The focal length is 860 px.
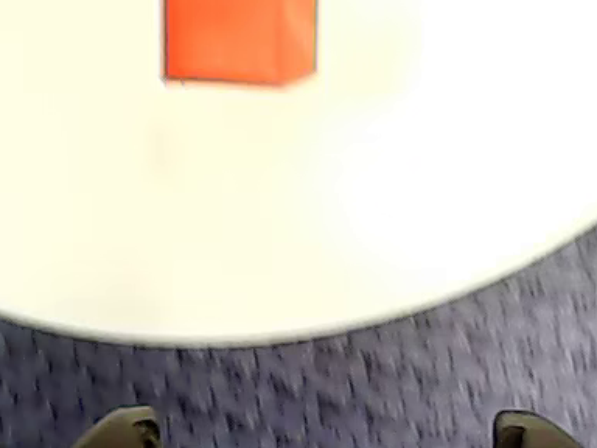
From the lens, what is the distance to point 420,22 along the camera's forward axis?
0.149m

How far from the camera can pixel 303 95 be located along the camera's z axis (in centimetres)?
15.7

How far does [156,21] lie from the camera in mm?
162

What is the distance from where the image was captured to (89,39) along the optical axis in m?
0.165

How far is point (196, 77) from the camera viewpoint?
0.532ft

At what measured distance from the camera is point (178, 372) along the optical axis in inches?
6.79

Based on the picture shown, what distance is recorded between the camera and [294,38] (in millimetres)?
155

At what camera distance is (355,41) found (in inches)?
6.01
